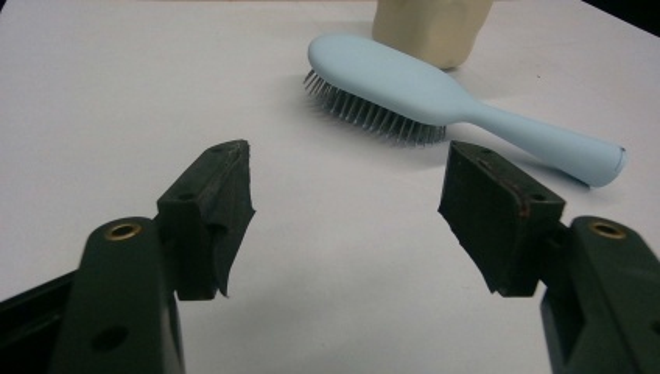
Operator: How far away does pixel column 506, row 58 sit from the point where this was shot (centimeters)? No need to be exact. Format: JSON
Robot: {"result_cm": 38}
Operator: does pixel column 8, row 256 sit closer to the lens than pixel column 399, row 184 does
Format: JSON
Robot: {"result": true}
Operator: How much more distant from the viewpoint is pixel column 139, row 162 than pixel column 352, row 349 (centimeters)? No need to be exact. Format: JSON
Robot: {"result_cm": 6}
Operator: Give the 3D distance separating pixel column 235, row 338 and pixel column 506, row 58. Measure in centimeters. No need to be exact. Format: JSON
Robot: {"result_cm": 40}
Operator: Give me the depth of pixel column 576, row 292. Measure in centimeters. No need to be exact. Format: JSON
Robot: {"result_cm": 7}
Operator: Please report the distance between the lens and pixel column 235, row 338. Measure in centimeters. No need to be exact. Format: JSON
Robot: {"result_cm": 14}
Operator: I want to know how far pixel column 399, row 184 is from pixel column 139, row 162. Measure in centimeters. No need to be exact. Format: JSON
Robot: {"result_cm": 16}
